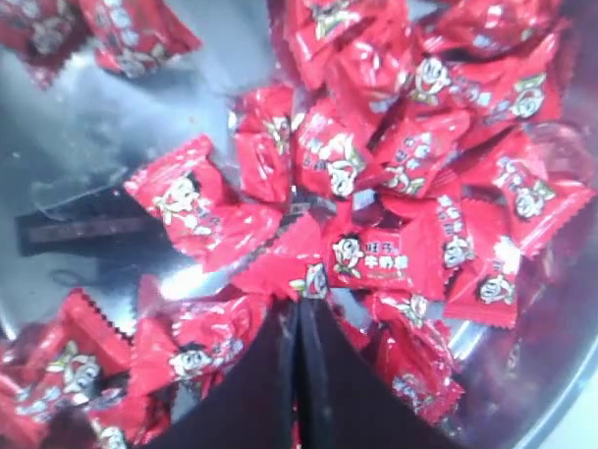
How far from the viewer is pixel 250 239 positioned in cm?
14.1

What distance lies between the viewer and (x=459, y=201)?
0.539 feet

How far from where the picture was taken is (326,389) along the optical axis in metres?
0.079

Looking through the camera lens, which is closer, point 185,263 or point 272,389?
point 272,389

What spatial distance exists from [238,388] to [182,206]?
0.071 m

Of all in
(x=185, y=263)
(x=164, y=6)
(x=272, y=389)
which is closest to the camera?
(x=272, y=389)

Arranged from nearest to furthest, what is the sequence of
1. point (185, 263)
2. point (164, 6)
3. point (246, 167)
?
point (164, 6), point (246, 167), point (185, 263)

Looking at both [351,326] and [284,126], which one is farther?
[351,326]

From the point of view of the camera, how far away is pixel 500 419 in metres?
0.178

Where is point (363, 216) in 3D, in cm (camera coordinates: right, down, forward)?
(2.2, -0.3, 16.0)

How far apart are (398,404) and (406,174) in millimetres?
86

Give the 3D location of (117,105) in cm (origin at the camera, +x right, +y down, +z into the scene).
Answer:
(-5.2, -3.4, 13.9)

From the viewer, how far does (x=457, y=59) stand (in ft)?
0.471

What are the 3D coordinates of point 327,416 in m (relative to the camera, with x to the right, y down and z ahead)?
(0.004, 0.027, 0.071)

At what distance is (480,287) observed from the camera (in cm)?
17.7

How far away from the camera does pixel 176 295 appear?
16.2cm

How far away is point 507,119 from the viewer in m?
0.156

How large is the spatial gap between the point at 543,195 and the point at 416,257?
1.98 inches

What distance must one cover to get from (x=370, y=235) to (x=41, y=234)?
0.099 metres

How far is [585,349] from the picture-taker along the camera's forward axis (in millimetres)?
171

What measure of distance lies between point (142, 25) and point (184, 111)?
1.35 inches

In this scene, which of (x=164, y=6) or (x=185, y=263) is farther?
(x=185, y=263)

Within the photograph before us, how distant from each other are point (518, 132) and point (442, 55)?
4.2 cm
